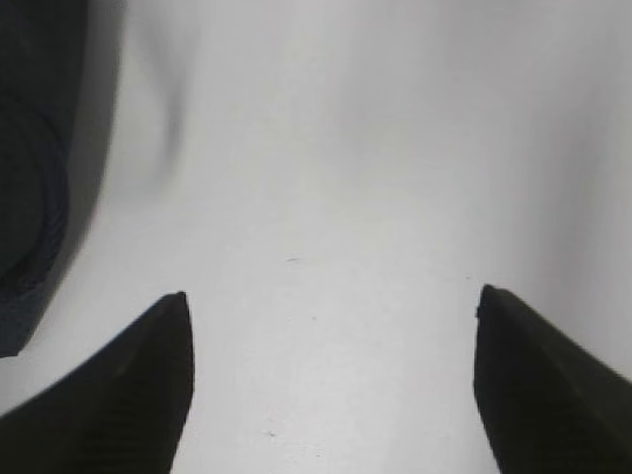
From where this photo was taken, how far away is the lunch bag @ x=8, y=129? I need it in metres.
about 0.27m
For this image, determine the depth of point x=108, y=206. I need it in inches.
about 13in
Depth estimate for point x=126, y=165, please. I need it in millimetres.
about 336mm
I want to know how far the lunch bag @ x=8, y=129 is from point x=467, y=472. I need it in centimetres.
about 30cm
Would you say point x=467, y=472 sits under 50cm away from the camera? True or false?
true
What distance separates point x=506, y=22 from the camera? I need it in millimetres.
about 300mm
